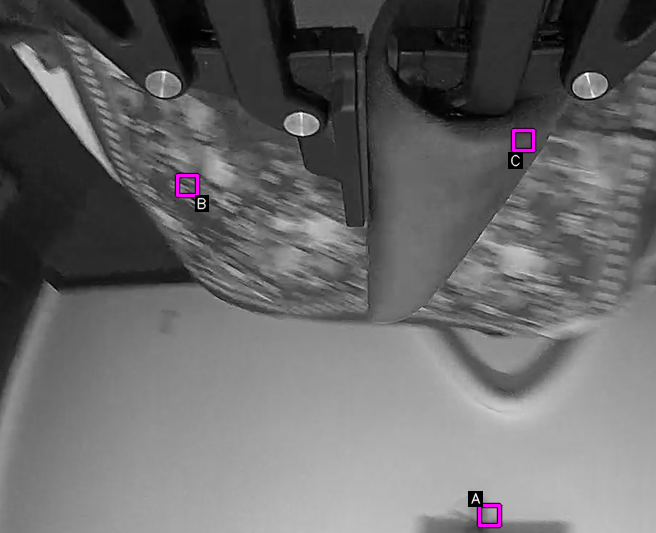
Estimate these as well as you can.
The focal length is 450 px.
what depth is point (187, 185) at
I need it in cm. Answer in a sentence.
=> From the lens, point (187, 185) is about 54.3 centimeters away.
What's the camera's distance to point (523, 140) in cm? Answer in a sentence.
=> Measured from the camera, point (523, 140) is 7.6 centimeters away.
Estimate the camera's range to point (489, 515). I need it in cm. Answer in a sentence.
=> Point (489, 515) appears at a camera distance of 95.1 centimeters.
